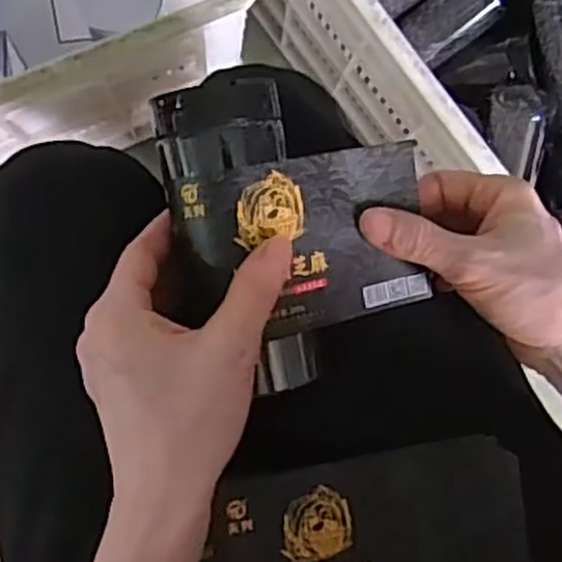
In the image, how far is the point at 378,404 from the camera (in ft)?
1.944

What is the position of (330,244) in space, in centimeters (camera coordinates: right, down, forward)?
(2.5, -1.9, 39.6)

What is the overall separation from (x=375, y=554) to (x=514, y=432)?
0.097 meters

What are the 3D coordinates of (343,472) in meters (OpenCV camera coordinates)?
(0.034, 0.102, 0.425)

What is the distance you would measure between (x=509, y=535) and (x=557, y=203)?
568mm

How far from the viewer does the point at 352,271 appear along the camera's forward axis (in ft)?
1.323

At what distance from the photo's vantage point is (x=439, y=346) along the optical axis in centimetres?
57.8

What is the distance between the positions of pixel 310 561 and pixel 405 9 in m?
0.564

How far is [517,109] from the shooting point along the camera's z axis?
752 mm

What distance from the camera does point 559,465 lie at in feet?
1.426

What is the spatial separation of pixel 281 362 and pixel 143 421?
9.1 cm

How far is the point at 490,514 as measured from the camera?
0.411 meters

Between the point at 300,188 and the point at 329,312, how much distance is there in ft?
0.213

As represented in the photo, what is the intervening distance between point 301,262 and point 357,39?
0.393 metres

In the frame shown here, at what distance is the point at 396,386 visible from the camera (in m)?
0.591

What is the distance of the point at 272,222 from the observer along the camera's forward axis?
1.250 feet

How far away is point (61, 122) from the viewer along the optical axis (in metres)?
0.785

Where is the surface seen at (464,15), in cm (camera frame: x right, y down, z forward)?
(18.6, -27.0, 77.7)
